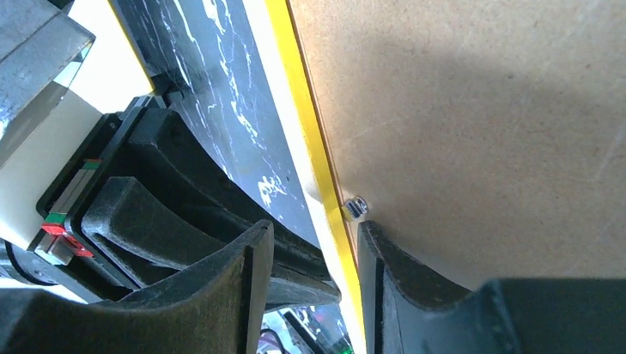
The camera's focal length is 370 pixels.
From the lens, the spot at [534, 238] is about nine centimetres away.
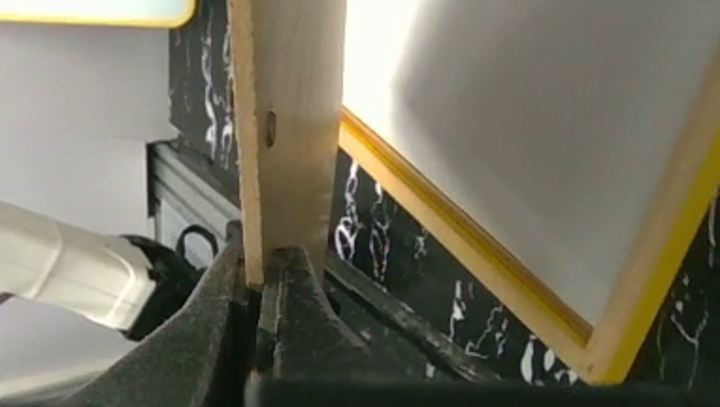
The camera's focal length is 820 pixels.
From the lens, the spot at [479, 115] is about forty-nine centimetres away.
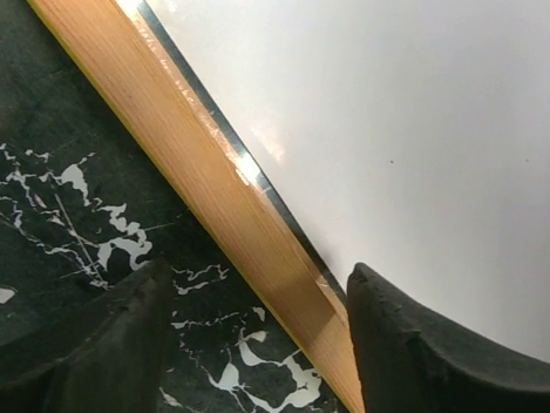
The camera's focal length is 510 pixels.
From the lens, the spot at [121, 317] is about ten centimetres away.
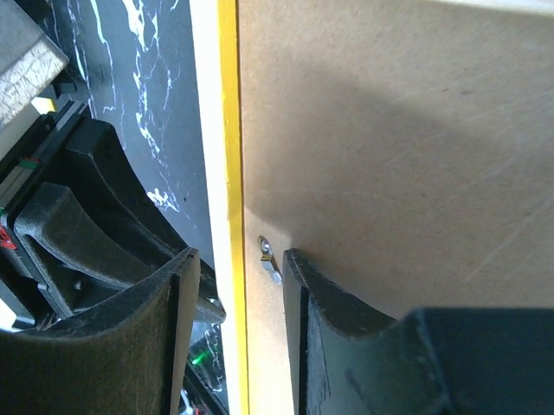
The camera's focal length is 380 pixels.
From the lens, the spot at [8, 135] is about fourteen centimetres away.
